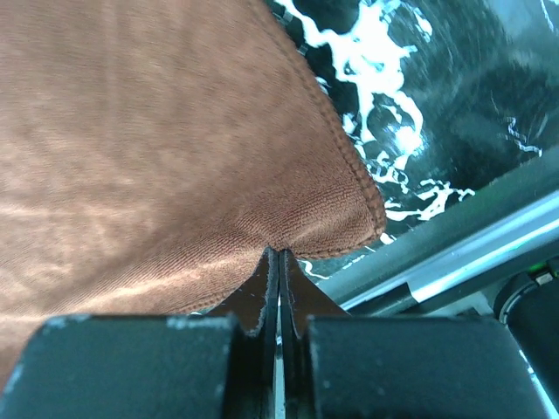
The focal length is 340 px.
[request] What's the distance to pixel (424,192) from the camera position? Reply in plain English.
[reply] The photo places pixel (424,192) at a depth of 7.0 in.
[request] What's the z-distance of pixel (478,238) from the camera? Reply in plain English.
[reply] From the viewpoint of this photo, pixel (478,238) is 8.3 in away.
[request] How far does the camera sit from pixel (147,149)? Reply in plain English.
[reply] Seen from the camera, pixel (147,149) lies at a depth of 6.9 in.
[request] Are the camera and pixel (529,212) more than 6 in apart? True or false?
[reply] true
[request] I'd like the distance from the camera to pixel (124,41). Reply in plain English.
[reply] Seen from the camera, pixel (124,41) lies at a depth of 5.8 in.
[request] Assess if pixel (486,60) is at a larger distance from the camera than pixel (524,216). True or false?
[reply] false
